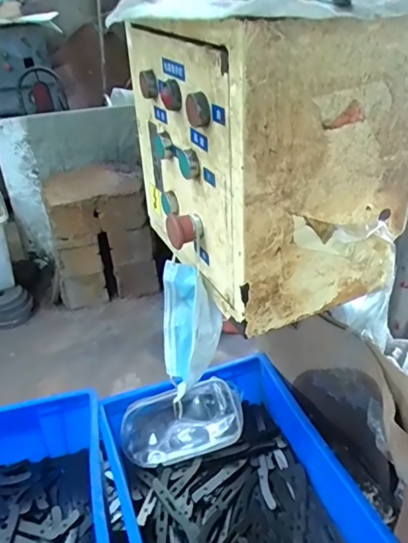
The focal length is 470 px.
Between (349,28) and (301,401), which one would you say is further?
(301,401)

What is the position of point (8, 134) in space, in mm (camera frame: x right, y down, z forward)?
(-936, -658, 2278)

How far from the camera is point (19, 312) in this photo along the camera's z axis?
2.17m

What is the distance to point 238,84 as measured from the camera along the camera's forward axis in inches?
13.57

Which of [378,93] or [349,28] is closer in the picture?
[349,28]

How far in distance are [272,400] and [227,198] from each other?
48.3 centimetres

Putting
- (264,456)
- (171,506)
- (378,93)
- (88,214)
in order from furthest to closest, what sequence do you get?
(88,214) > (264,456) > (171,506) > (378,93)

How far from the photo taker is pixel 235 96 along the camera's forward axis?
0.35m

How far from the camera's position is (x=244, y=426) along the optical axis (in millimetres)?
790

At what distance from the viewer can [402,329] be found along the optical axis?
635 millimetres

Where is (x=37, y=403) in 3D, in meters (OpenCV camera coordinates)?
(-0.271, 0.216, 0.778)

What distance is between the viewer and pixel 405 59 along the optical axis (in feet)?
1.27

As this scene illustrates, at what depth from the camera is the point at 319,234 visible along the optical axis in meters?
0.45

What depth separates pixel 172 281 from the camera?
0.56 metres

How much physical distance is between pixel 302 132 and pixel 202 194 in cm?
13.2

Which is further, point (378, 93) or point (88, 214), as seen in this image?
point (88, 214)

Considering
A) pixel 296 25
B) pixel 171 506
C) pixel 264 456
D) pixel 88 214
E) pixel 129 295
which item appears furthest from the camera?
pixel 129 295

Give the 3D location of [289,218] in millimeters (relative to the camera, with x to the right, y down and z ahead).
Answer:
(78, -48, 423)

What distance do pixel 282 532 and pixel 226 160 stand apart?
0.54 m

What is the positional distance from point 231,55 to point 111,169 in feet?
6.22

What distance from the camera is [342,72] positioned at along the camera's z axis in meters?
0.37

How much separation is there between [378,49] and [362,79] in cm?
2.5

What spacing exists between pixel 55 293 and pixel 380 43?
2023mm
